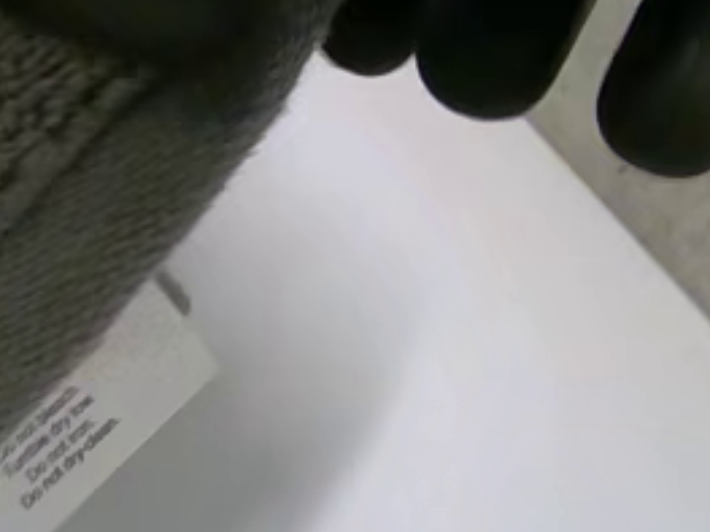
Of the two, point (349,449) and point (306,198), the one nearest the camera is point (349,449).
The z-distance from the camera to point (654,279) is 483 millimetres.
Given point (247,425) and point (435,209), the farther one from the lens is point (435,209).
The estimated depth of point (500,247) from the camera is 375 millimetres.
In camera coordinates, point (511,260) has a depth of 373 millimetres.
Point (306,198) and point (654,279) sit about 241 millimetres from each other.
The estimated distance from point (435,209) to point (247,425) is 158 millimetres.
